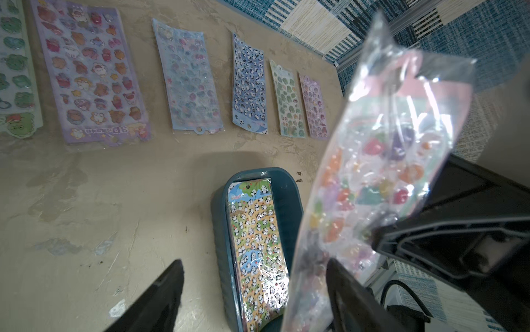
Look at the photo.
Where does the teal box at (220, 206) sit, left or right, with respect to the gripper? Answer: Left
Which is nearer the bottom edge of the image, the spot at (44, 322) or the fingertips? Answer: The spot at (44, 322)
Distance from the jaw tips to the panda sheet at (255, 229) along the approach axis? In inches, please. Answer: 7.2 inches
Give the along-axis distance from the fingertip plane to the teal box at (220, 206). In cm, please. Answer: 15.4 centimetres
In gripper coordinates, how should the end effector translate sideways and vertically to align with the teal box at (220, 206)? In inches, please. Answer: Left 2.1 inches; down 3.6 inches
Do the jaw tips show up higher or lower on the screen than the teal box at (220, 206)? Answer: Lower
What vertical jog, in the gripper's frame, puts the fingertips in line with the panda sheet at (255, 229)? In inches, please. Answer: Down 6.4 inches
